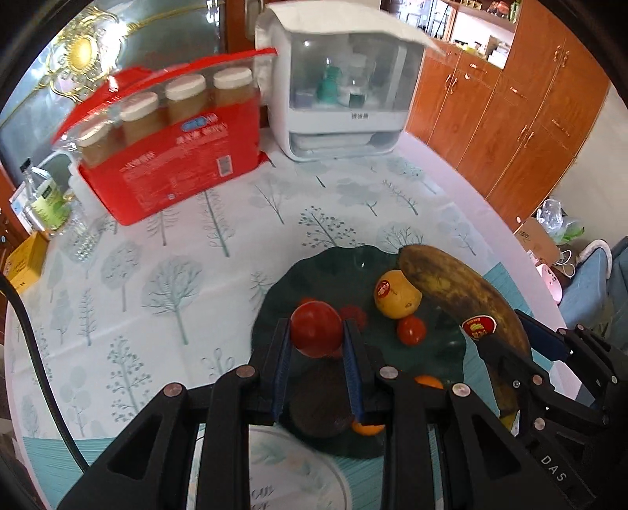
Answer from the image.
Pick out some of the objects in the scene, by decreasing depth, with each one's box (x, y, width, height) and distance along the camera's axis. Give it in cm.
wooden cabinet: [406, 55, 49, 88], 129.5 cm
wooden cabinet: [429, 69, 63, 99], 120.6 cm
dark green plate: [252, 246, 214, 212], 28.7 cm
yellow fruit with sticker: [374, 270, 48, 49], 23.8 cm
red package of jars: [53, 48, 223, 177], 22.6 cm
orange fruit: [351, 420, 34, 16], 18.5 cm
banana: [398, 245, 133, 172], 12.6 cm

